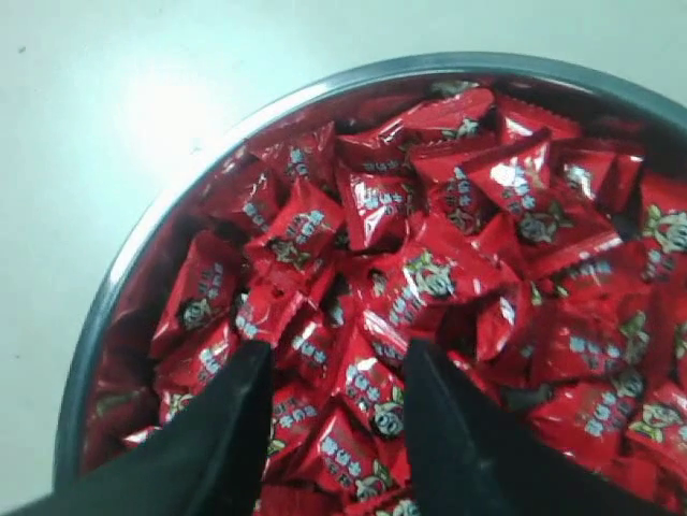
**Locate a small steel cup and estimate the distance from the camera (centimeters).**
No small steel cup in view

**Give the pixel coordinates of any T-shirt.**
No T-shirt in this image

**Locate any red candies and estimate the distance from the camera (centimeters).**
column 429, row 274, 16.2 cm

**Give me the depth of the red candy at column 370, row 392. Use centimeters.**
16.3 cm

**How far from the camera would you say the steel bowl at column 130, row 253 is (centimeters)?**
18.5 cm

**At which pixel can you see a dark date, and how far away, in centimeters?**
Dark date not found

